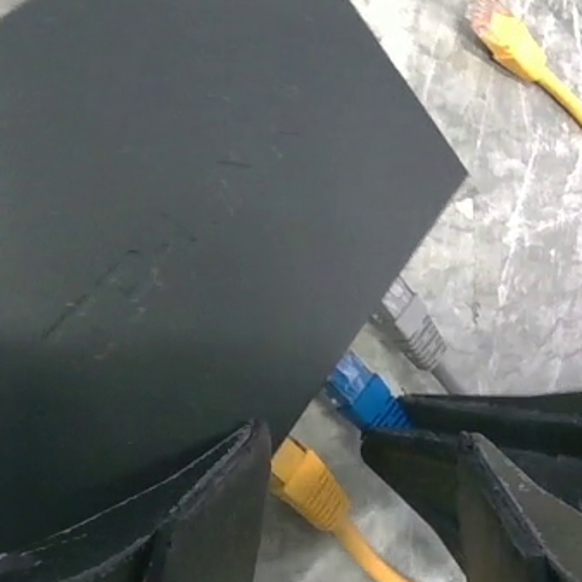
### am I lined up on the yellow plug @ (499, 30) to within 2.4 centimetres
no

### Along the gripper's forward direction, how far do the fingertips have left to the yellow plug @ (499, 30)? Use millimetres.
166 millimetres

